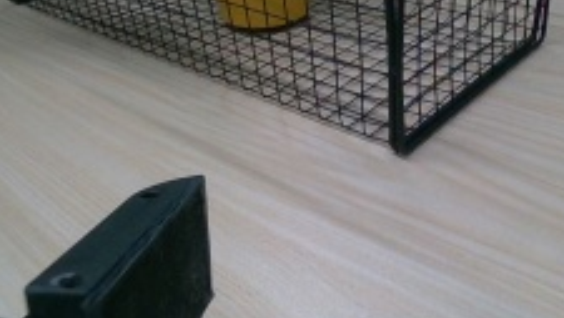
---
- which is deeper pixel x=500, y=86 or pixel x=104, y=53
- Looks like pixel x=104, y=53.
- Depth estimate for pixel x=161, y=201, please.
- Depth: 7.9 centimetres.
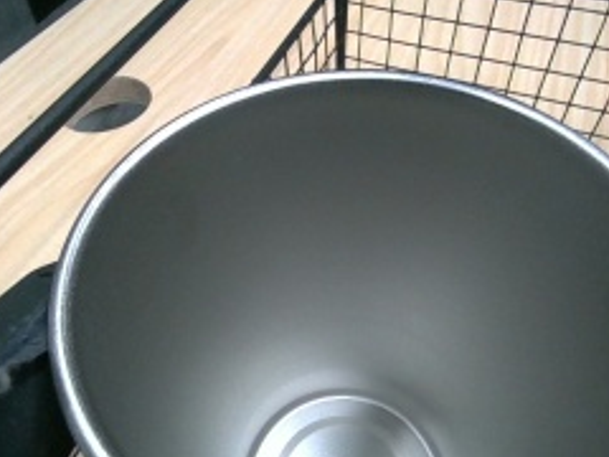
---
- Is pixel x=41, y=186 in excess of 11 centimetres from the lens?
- yes
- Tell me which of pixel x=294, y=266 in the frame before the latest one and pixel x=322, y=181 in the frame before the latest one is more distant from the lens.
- Probably pixel x=322, y=181 in the frame before the latest one.
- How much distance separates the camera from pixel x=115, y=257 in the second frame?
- Depth: 7.7 centimetres.
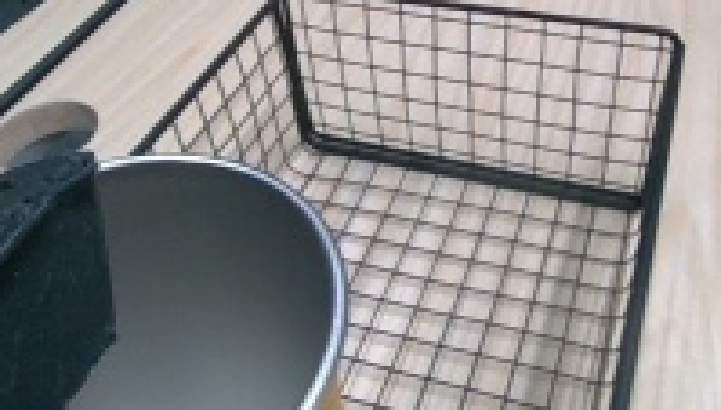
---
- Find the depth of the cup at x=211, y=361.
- Estimated at 20.7 centimetres.
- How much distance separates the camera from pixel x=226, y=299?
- I'd estimate 19.1 centimetres.
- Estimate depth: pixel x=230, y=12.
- Roughly 43.9 centimetres from the viewpoint.
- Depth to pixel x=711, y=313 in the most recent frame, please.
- Depth: 26.0 centimetres.
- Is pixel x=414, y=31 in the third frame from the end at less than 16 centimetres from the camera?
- no
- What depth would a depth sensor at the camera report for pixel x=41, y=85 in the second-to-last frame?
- Around 32.0 centimetres.
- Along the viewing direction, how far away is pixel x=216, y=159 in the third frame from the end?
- Somewhere near 24.6 centimetres.
